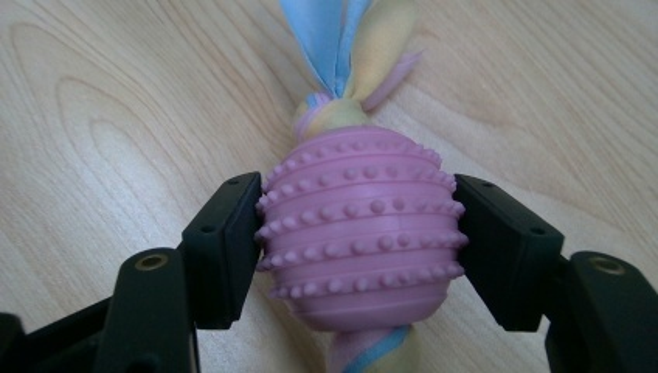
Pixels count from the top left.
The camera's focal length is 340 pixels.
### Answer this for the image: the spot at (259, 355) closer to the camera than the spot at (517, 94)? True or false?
True.

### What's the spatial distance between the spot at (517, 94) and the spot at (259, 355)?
14.4 centimetres.

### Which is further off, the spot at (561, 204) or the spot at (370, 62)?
The spot at (561, 204).

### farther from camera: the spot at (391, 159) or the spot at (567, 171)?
The spot at (567, 171).

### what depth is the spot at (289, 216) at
7.7 centimetres.

